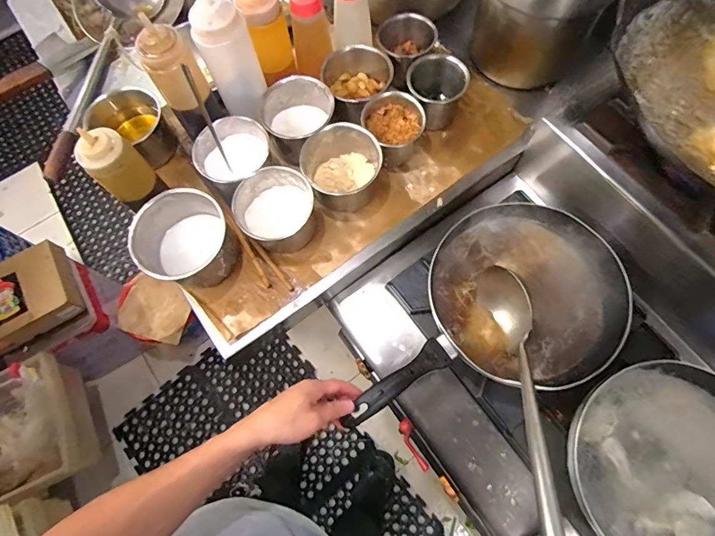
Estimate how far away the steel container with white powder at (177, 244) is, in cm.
63.2
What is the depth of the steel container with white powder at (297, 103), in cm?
70.5
